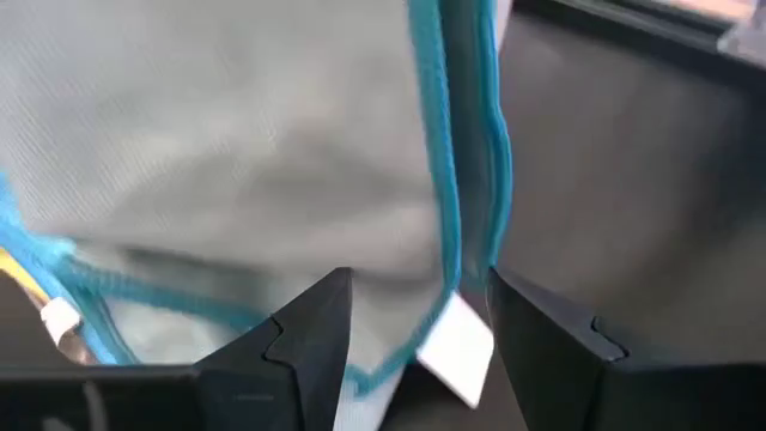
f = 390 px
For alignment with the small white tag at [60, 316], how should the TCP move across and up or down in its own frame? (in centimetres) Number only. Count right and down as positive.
-14.8, 3.9
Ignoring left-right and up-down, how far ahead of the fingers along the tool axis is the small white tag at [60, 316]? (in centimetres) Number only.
4.1
